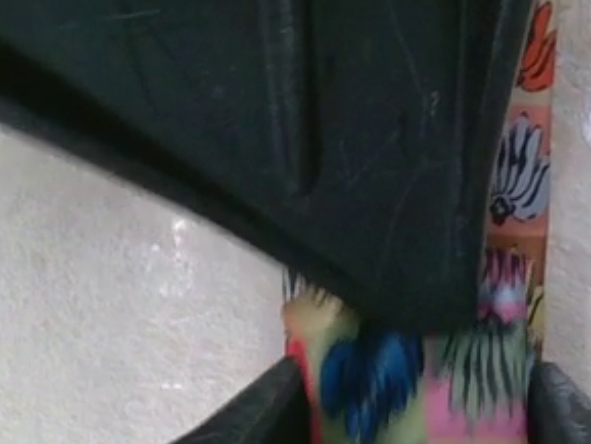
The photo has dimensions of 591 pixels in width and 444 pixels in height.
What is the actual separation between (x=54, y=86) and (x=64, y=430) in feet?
0.313

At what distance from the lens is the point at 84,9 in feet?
0.285

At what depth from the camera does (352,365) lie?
12.9 centimetres

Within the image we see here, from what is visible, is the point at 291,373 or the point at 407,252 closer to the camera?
the point at 407,252

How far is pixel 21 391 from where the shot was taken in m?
0.174

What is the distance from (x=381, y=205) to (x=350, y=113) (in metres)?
0.014

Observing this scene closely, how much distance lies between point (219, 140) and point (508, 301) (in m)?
0.056

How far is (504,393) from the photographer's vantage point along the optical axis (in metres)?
0.127

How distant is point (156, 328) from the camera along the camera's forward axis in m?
0.169

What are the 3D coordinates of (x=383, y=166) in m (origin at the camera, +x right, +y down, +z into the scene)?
(0.010, -0.006, 0.101)

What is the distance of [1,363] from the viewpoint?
6.90 inches

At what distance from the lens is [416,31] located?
0.088 metres

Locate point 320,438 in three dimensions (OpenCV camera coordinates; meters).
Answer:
(0.004, 0.032, 0.130)

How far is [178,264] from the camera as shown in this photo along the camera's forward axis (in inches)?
6.65

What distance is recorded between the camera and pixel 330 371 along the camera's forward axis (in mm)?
130

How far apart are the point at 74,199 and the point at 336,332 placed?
69 mm

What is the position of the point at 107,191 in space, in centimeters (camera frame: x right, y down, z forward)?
(-3.4, -0.6, 17.4)

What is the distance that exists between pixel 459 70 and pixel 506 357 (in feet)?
0.176
